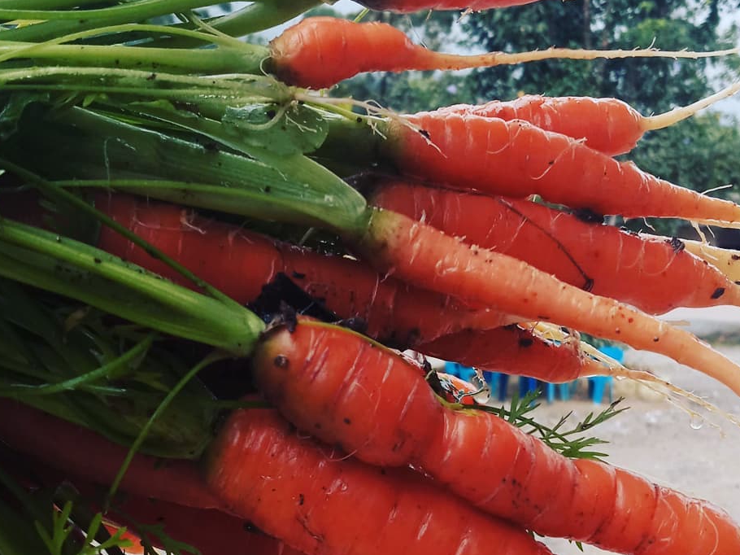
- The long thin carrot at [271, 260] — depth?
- 39.9 cm.
